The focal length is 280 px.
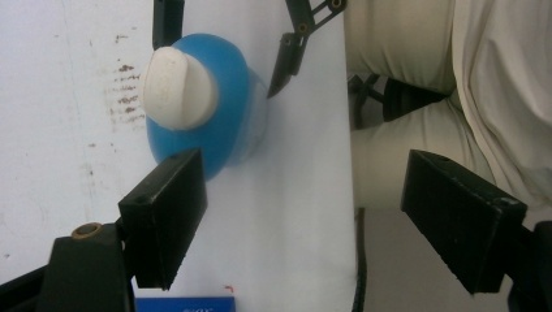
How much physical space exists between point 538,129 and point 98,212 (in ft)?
1.808

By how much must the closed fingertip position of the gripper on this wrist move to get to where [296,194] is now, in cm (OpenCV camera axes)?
(1.3, 3.6, 19.9)

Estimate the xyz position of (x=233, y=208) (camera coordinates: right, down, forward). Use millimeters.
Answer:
(-46, 59, 316)

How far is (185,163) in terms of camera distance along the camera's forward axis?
86 millimetres

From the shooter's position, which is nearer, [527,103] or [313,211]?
[313,211]

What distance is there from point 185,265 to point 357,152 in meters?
0.296

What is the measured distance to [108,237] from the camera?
63 mm

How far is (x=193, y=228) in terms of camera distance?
0.089 metres

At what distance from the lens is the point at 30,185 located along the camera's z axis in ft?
1.064

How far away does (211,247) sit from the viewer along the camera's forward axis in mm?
320

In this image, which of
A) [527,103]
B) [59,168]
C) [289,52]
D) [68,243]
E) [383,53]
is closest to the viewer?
[68,243]

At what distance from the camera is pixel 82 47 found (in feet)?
1.011

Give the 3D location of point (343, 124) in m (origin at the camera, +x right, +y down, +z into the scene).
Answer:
(0.073, -0.034, 0.303)

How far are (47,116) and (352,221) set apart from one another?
0.363 metres

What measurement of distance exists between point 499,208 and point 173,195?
0.081 metres

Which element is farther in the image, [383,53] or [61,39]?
[383,53]

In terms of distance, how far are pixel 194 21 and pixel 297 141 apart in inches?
6.67

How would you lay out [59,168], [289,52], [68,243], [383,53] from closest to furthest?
1. [68,243]
2. [289,52]
3. [59,168]
4. [383,53]

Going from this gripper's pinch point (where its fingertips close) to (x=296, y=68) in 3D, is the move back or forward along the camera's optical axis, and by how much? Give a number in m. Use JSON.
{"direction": "forward", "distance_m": 0.068}

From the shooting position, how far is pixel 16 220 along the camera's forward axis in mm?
329

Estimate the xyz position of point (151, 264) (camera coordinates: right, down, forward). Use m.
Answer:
(-0.031, 0.027, 0.070)

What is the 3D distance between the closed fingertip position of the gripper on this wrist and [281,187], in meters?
0.201

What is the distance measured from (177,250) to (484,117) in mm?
454

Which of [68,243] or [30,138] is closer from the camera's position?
[68,243]

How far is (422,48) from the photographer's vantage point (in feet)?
1.384

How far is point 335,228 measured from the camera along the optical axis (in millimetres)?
313

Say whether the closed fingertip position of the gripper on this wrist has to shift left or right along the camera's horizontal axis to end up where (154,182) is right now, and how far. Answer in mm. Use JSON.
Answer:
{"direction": "left", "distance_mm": 43}
